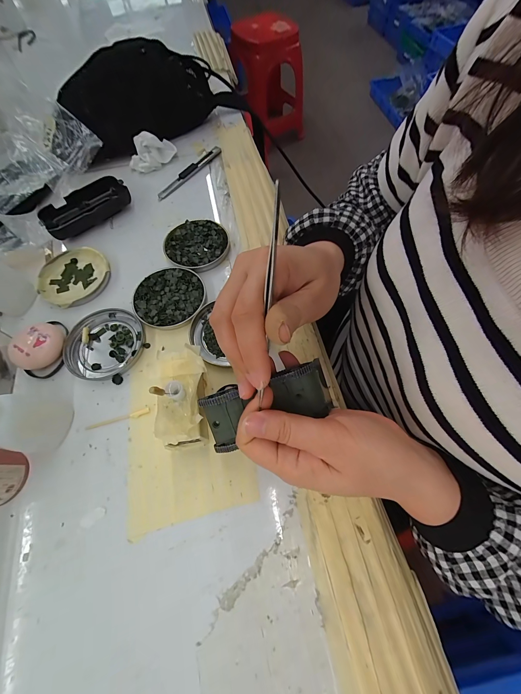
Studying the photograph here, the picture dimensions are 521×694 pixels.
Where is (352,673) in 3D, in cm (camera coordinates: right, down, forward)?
(6.0, 21.4, 17.8)

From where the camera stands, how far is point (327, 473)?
0.544ft

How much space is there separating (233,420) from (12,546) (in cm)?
20.4

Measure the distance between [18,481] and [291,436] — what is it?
235mm

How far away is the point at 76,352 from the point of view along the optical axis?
28.7cm

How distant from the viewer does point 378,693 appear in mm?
171

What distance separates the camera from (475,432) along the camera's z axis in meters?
0.162

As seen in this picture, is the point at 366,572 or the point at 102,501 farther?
the point at 102,501

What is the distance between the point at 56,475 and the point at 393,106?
257.5 cm

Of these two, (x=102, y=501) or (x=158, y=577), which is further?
(x=102, y=501)

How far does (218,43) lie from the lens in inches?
23.80

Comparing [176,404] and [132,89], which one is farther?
[132,89]

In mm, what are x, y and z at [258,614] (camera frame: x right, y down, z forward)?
(-1, 192, 195)

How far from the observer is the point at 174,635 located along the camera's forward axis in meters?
0.190

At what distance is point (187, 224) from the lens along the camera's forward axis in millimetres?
345

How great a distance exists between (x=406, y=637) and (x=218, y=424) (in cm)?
18.9

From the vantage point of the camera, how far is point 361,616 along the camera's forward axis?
0.610 feet

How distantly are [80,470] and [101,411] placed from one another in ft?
0.170

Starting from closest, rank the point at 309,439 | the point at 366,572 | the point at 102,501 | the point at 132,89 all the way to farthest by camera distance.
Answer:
the point at 309,439, the point at 366,572, the point at 102,501, the point at 132,89

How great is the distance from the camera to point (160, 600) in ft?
0.648

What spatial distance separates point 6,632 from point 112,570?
7.9 cm

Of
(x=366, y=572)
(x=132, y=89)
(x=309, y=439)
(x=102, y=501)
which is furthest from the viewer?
(x=132, y=89)

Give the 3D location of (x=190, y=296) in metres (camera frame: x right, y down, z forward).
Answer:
(-0.078, -0.057, 0.304)
